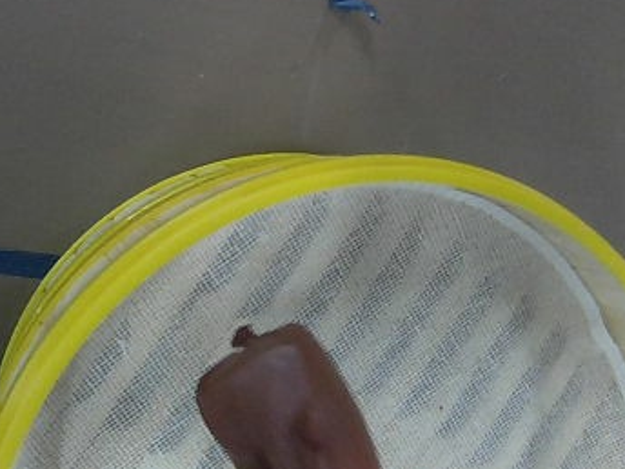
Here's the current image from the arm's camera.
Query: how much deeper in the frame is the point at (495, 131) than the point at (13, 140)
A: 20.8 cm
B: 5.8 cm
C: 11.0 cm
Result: B
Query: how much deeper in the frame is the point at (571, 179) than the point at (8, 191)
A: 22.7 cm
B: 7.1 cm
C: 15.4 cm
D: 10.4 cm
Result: B
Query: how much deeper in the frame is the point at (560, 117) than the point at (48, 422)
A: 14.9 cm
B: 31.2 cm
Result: A
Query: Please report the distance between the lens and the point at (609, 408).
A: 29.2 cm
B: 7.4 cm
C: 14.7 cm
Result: A
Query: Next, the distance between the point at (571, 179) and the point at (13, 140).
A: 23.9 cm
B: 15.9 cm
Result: A
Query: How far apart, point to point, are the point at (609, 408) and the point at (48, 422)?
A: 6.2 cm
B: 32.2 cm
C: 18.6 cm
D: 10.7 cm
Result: C
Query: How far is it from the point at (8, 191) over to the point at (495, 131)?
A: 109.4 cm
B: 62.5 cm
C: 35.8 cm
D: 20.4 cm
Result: D
